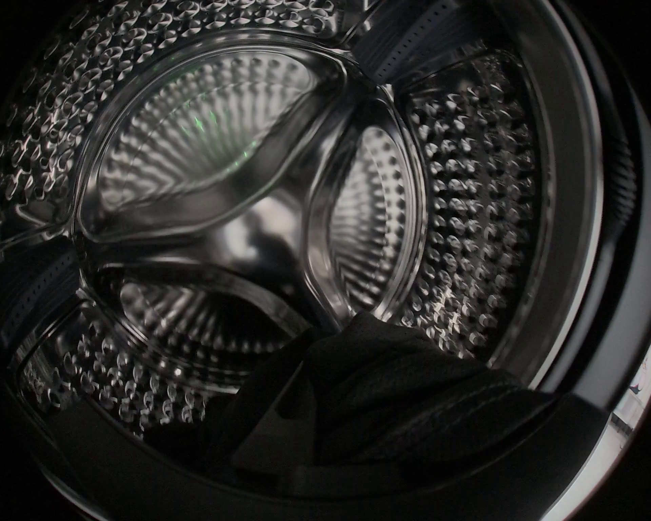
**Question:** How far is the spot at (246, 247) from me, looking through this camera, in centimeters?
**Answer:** The camera is 16.6 cm from the spot at (246, 247).

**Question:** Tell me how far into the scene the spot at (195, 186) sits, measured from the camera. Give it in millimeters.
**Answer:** Depth: 136 mm.

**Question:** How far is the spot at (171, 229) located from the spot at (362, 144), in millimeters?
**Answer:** About 241 mm.

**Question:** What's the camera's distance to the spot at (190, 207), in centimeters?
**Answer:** Somewhere near 13.8 cm.

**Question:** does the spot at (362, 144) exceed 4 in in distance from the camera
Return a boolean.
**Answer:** True

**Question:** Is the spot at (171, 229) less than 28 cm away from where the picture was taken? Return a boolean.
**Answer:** True

